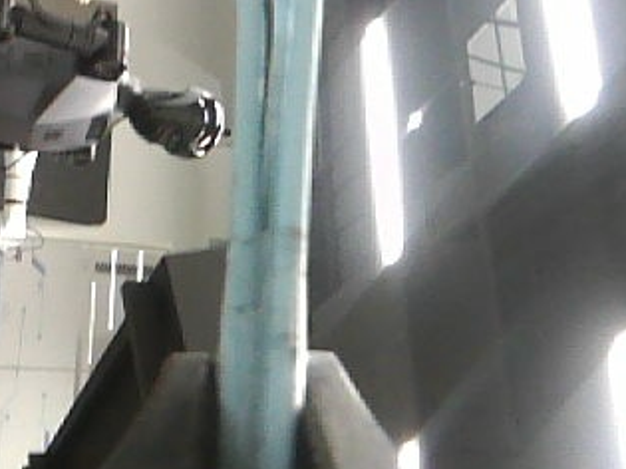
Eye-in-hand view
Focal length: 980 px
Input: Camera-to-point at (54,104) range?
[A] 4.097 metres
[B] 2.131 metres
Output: B
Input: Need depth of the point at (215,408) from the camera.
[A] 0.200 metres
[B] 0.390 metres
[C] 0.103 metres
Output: C
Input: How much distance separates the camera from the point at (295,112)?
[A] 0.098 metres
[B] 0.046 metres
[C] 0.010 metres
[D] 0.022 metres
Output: A
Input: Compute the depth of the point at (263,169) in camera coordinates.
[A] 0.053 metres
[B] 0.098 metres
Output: B
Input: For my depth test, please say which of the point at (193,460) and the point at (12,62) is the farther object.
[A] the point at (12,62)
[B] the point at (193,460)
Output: A
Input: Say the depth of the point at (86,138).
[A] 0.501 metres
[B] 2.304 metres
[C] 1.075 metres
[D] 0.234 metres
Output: B
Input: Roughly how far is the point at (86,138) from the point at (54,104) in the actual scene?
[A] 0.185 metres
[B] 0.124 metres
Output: A
